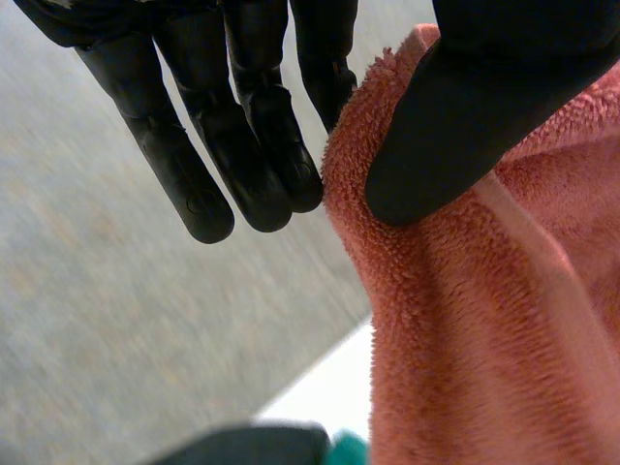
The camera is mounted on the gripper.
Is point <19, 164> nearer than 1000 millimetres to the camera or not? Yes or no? Yes.
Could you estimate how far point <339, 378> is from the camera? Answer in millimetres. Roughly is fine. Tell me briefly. Point <339, 378> appears at a camera distance of 602 millimetres.
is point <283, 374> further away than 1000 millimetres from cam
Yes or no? No.
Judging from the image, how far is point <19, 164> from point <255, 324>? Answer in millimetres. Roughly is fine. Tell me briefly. The direct distance between point <19, 164> and point <255, 324> works out to 444 millimetres.
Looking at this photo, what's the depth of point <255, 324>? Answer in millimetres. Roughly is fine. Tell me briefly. Relative to the camera, point <255, 324> sits at a depth of 668 millimetres.
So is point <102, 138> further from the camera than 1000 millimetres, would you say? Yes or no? No.
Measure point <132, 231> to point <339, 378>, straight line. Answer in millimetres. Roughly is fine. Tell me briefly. Going straight from point <132, 231> to point <339, 378> covers 409 millimetres.
